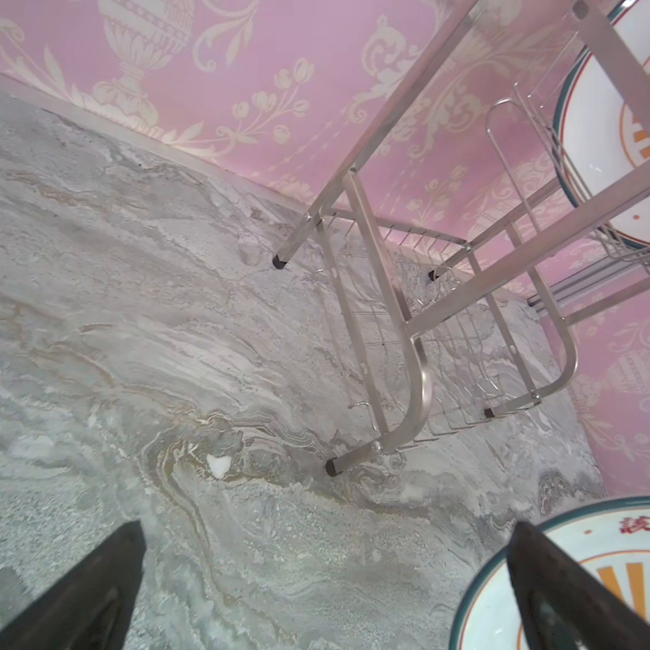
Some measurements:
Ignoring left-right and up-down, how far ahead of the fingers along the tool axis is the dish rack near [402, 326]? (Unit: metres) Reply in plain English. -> The approach-axis offset between the TCP and the dish rack near [402, 326] is 0.202 meters.
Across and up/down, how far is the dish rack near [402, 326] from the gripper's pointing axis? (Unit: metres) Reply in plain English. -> To line the gripper up with the dish rack near [402, 326] in its own frame, it should move 0.063 meters right and 0.043 meters down.
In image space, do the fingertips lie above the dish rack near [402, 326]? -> No.
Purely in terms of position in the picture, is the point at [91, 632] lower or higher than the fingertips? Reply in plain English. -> The point at [91, 632] is lower in the picture.
